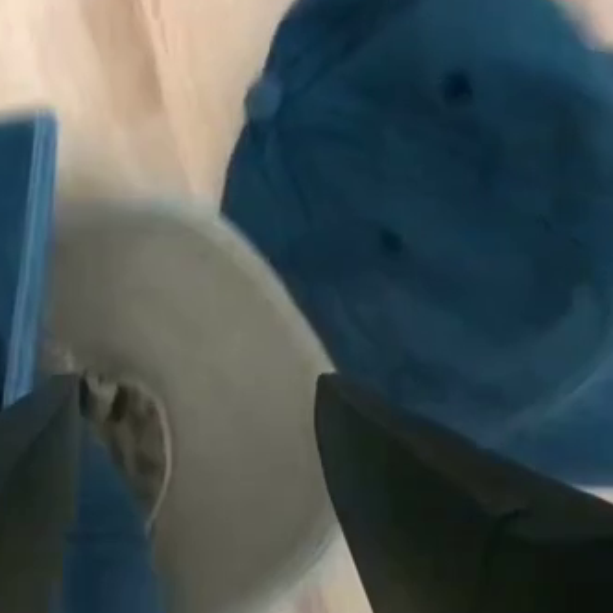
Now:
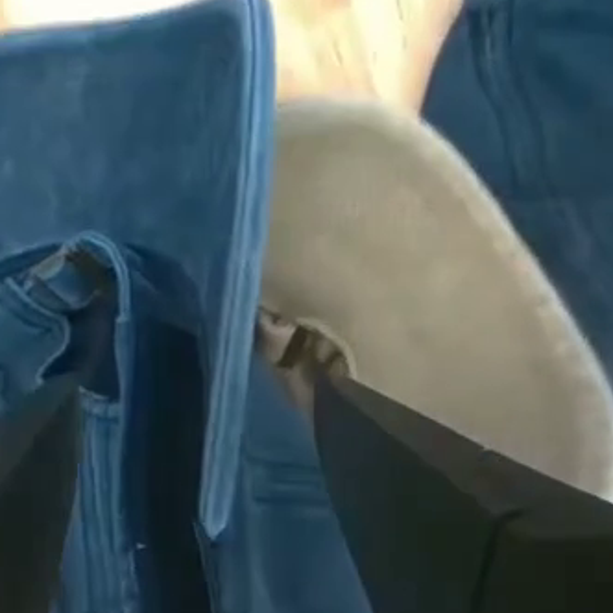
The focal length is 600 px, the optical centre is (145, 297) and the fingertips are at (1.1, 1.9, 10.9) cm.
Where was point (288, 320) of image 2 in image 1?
[111, 380]
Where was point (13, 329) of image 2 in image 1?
out of view
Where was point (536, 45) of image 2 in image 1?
[301, 153]
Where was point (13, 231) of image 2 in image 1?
out of view
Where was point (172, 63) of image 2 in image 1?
[1, 165]
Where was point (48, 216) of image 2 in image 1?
out of view
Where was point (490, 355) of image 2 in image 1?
[274, 406]
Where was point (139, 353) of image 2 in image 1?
out of view
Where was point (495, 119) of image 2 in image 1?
[278, 209]
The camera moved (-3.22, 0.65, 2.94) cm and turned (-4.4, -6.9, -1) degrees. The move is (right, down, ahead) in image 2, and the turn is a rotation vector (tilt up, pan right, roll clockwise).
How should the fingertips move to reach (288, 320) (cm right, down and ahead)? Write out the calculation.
In image 1: (111, 380)
Lens distortion: small
Corrected for the turn = (111, 380) rotated by (4.4, 6.9, 1) degrees = (182, 333)
Disparity in x = 182 - 288 = -106 px
Pixels from centre = 182 - 145 = 37 px
Depth = (focal length * move right - pixels from centre * move ahead) / disparity = (600 * (-3.22) - 37 * 2.94) / (-106) = (-1932 - 108.78) / (-106) = -2040.78 / (-106) = 19.3 cm
Right of the camera = (x - centre x) * depth / focal length = (288 - 145) * 19.3 / 600 = 4.6 cm
Down from the camera = (y - centre y) * depth / focal length = (320 - 297) * 19.3 / 600 = 0.7 cm
Offset = (right, down, depth) - fingertips = (4.6, 0.7, 19.3) - (1.1, 1.9, 10.9) = (3.5, -1.2, 8.4) cm
Would closing now pinch that exact spot? no
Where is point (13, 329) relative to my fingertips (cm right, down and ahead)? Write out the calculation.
In image 1: out of view, so can't triangulate
Estimated depth ~ 17.6 cm
Right of the camera = (x - centre x) * depth / focal length = (13 - 145) * 17.6 / 600 = -3.9 cm
Down from the camera = (y - centre y) * depth / focal length = (329 - 297) * 17.6 / 600 = 0.9 cm
Offset = (right, down, depth) - fingertips = (-3.9, 0.9, 17.6) - (1.1, 1.9, 10.9) = (-5.0, -1.0, 6.7) cm
Would closing now pinch that exact spot? no
